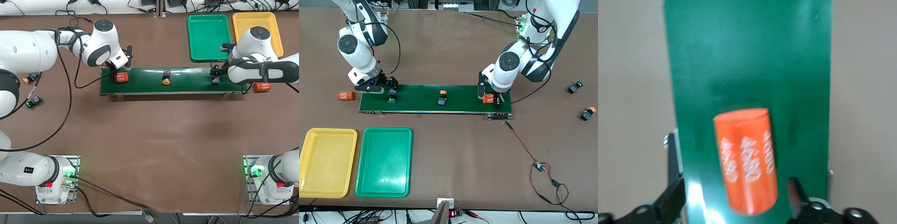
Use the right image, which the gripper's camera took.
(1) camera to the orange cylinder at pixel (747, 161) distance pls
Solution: 148 millimetres
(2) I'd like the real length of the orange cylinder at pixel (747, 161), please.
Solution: 92 millimetres
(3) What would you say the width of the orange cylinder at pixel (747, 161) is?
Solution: 48 millimetres
